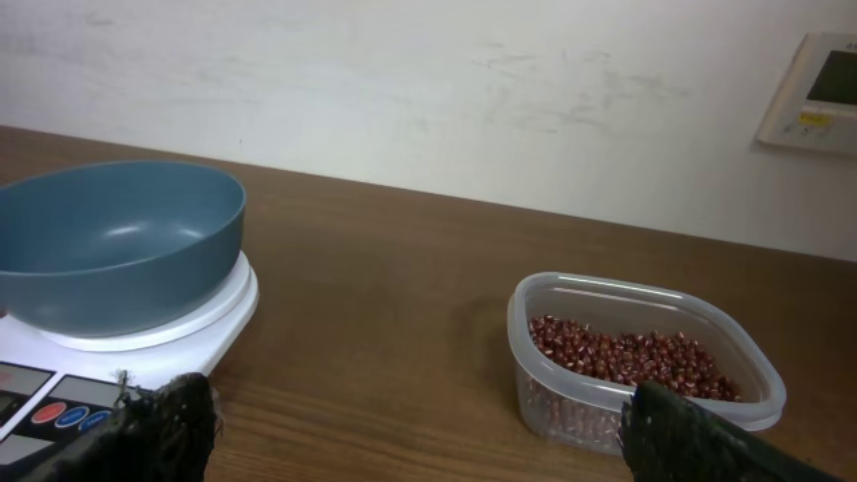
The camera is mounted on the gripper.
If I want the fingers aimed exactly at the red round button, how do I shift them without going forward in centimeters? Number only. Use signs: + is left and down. [21.5, 12.1]
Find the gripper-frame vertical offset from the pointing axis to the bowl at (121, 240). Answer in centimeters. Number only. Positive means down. 7.7
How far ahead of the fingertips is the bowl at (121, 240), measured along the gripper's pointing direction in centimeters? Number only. 25.0
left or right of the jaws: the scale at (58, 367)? left
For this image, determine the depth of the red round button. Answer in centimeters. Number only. 24.7
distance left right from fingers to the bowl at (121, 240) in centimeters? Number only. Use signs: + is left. 25.3
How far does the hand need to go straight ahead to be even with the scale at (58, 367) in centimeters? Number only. 13.9
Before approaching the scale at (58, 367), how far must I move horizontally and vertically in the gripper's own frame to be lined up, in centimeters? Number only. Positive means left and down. [23.1, 11.3]
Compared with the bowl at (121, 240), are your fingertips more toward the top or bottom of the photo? bottom
